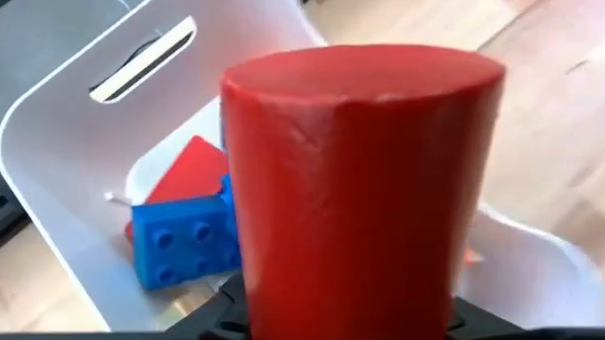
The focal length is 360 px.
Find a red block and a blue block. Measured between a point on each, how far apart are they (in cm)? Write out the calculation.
Red block: at (359, 123), depth ≈ 4.1 cm
Blue block: at (185, 245), depth ≈ 15.0 cm
Difference across the image ≈ 5.7 cm
Depth difference = 15.0 - 4.1 = 10.9 cm
Distance = √(difference across the image² + depth difference²) = √(5.7² + 10.9²) = 12.3 cm
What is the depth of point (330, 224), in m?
0.047
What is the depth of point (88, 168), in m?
0.186
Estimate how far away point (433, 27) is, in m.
0.222
